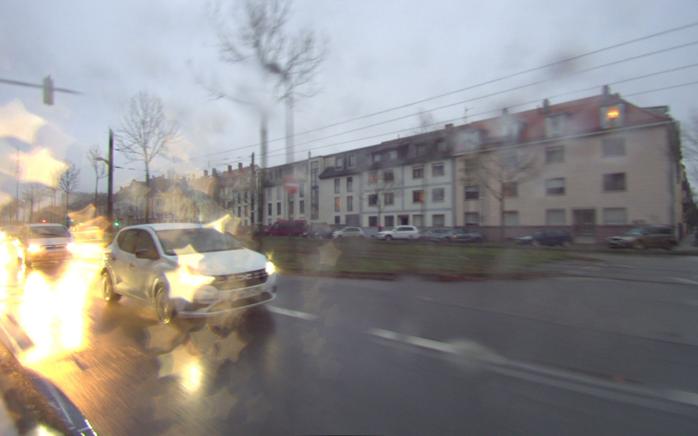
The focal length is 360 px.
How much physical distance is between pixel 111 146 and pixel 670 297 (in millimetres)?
31774

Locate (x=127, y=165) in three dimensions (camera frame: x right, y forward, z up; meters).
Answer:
(-13.86, 23.24, 3.18)

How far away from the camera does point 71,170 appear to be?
40721 mm

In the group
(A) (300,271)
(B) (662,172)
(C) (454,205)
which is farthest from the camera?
(C) (454,205)

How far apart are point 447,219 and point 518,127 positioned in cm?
3478

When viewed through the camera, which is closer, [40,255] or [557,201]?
[40,255]

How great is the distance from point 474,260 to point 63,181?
4466 centimetres

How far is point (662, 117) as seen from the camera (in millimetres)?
29780

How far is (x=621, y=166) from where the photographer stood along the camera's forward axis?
31371 mm

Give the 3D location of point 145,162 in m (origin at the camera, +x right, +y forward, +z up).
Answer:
(-12.32, 22.61, 3.27)

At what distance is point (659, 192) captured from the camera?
2964 cm

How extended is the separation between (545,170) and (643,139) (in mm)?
7701

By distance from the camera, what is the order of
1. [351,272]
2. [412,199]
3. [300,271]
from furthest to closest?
[412,199]
[300,271]
[351,272]

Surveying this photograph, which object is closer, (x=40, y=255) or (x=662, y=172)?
(x=40, y=255)

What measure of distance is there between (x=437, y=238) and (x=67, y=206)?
132 ft

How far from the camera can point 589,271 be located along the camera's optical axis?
10.1m

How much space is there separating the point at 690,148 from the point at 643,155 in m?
8.47

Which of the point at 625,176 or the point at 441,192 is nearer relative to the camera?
the point at 625,176

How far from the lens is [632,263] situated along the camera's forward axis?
12.6 meters

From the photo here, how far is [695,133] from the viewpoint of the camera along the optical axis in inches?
898

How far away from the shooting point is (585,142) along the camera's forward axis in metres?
33.3

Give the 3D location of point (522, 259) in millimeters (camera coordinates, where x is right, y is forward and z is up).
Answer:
(6898, 13978, -1587)

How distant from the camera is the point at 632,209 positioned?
30850mm
